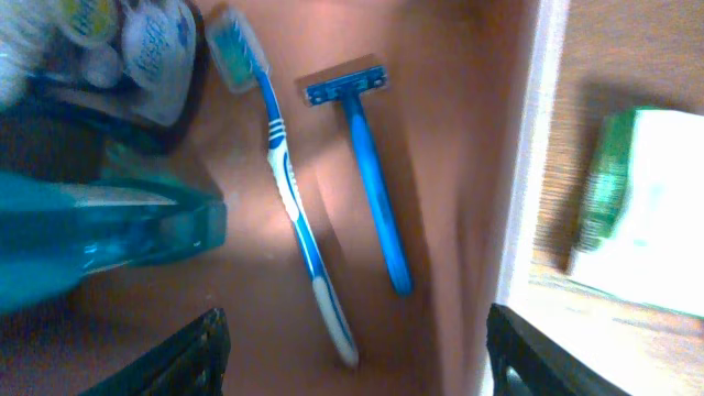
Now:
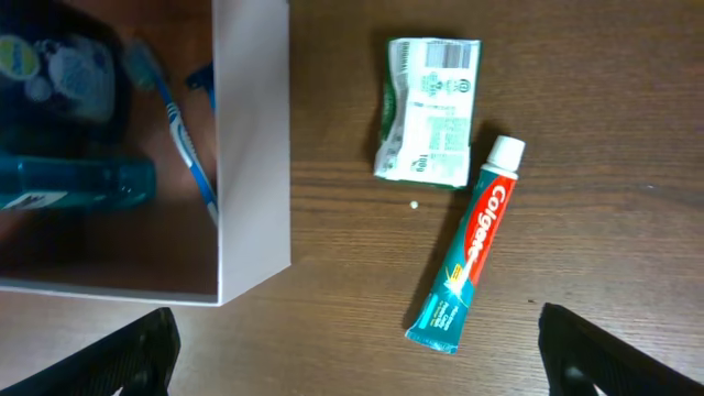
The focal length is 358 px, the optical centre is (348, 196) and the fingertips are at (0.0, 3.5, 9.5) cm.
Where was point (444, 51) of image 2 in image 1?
out of view
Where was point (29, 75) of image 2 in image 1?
[97, 39]
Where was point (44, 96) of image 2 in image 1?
[110, 79]
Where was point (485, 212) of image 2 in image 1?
out of view
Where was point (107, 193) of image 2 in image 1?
[171, 248]
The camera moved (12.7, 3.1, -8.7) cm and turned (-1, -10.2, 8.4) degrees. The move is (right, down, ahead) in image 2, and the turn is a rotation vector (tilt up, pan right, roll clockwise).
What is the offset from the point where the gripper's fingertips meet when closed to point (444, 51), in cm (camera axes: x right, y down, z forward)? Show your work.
In image 1: out of view, so can't triangulate
Depth by eye ≈ 21.0 cm
Right of the camera = (x - centre x) * depth / focal length = (444 - 348) * 21.0 / 358 = 5.6 cm
Down from the camera = (y - centre y) * depth / focal length = (51 - 196) * 21.0 / 358 = -8.5 cm
From the fingertips = (right, down, depth) - fingertips = (5.6, -8.5, 21.0) - (0.0, 3.5, 9.5) = (5.6, -12.0, 11.5) cm
If I closed now, would that point be between the fingertips? no
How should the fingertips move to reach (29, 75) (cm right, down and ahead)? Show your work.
In image 1: (97, 39)
Lens distortion: small
Corrected for the turn = (97, 39) rotated by (1, 10.2, -8.4) degrees = (163, 78)
Disparity in x = 163 - 29 = 134 px
Pixels from centre = 163 - 348 = -185 px
Depth = (focal length * move right - pixels from centre * move ahead) / disparity = (358 * 12.7 - (-185) * (-8.7)) / 134 = (4546.6 - 1609.5) / 134 = 2937.1 / 134 = 21.9 cm
Right of the camera ≈ -19.8 cm
Down from the camera ≈ -7.5 cm
From the fingertips = (right, down, depth) - fingertips = (-19.8, -7.5, 21.9) - (0.0, 3.5, 9.5) = (-19.8, -11.0, 12.4) cm
If I closed now, would that point be between the fingertips? no
